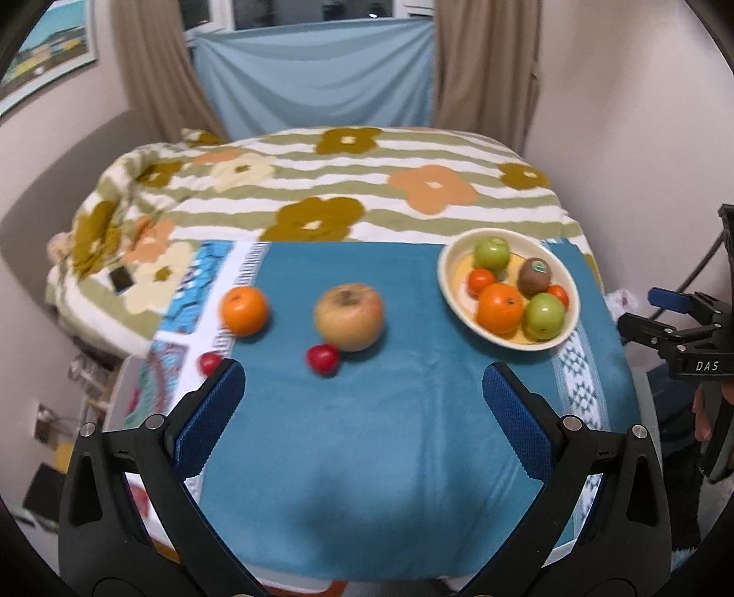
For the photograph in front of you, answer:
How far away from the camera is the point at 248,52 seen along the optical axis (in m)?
1.045

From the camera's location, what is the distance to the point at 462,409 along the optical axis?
257 mm

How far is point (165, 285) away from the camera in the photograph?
61.7 centimetres

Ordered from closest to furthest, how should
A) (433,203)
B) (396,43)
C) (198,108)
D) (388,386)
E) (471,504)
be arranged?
(471,504) → (388,386) → (433,203) → (396,43) → (198,108)

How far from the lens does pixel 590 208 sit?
81.1 cm

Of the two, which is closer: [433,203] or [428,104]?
[433,203]

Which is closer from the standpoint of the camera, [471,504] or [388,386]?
[471,504]

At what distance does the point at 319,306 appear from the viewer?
11.27 inches

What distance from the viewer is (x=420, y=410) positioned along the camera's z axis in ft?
0.854

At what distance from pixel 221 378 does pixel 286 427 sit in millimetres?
197

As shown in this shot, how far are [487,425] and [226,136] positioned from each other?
5.961 feet

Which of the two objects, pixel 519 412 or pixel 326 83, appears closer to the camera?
pixel 519 412

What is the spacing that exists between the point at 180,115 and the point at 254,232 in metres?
1.261

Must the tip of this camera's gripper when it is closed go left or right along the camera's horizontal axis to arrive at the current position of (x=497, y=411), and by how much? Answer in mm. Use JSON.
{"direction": "right", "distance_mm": 51}

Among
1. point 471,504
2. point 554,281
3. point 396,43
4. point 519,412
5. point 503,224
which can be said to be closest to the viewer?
point 519,412

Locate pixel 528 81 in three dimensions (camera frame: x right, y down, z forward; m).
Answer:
(0.797, -0.972, 0.946)

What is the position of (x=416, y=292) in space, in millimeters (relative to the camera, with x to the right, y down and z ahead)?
(66, 15, 359)

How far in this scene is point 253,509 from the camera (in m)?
0.188

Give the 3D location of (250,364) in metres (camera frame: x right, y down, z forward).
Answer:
(-0.131, 0.096, 0.296)

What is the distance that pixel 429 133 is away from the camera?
109.1 centimetres

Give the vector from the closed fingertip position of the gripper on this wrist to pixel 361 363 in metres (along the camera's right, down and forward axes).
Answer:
(-0.004, 0.055, 0.167)

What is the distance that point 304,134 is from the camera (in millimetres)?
1133

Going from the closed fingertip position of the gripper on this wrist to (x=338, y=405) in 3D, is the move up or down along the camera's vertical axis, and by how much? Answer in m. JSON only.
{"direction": "down", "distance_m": 0.091}

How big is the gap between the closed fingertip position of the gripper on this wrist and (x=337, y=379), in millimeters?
173

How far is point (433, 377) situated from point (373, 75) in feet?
4.975

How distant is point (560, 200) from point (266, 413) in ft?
4.345
